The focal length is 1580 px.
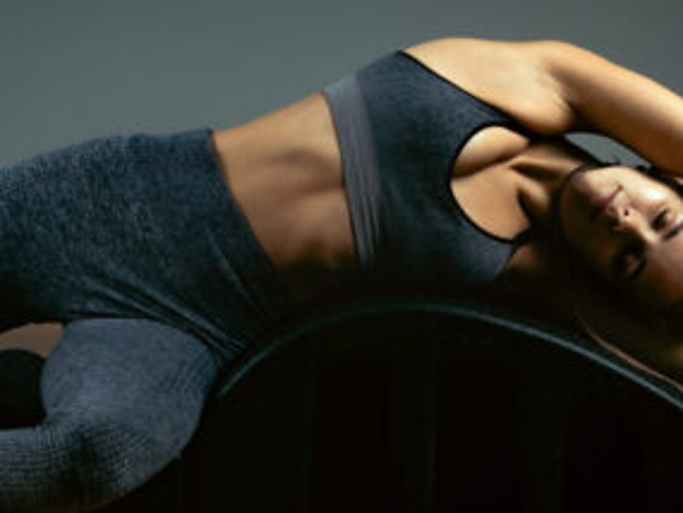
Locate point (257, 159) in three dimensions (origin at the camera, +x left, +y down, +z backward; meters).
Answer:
(0.13, -0.15, -2.40)

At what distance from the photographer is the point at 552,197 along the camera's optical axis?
2.42 m

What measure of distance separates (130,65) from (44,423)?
230 cm

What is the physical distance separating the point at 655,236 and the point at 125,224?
0.78 meters

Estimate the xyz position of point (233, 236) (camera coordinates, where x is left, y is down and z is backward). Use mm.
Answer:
(163, -31, -2388)

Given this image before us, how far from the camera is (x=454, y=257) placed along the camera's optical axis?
2388mm

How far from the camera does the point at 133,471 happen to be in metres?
2.18

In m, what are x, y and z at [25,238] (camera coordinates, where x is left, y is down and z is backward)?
(0.48, -0.03, -2.38)

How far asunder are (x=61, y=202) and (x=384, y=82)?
0.53 meters

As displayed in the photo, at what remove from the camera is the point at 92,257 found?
2390mm

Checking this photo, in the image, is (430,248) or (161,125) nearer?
(430,248)

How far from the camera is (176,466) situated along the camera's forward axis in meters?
2.36

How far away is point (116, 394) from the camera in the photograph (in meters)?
2.20

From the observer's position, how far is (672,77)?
4534 mm

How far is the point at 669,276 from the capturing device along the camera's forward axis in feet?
7.79

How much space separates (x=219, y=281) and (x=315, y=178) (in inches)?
8.4

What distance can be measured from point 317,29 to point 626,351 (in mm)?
2084

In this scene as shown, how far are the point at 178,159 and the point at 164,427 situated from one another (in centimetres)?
45

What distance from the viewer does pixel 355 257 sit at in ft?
7.82
